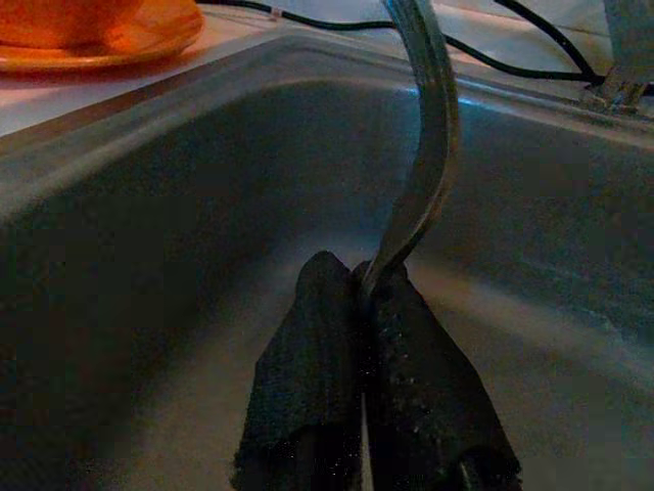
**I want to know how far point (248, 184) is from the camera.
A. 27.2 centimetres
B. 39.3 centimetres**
A

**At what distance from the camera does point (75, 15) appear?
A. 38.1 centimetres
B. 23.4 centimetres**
B

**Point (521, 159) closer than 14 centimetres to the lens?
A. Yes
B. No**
B

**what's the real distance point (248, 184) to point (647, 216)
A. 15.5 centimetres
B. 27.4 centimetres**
B

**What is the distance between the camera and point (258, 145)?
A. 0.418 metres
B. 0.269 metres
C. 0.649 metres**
B

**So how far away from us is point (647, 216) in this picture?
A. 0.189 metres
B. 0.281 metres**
B

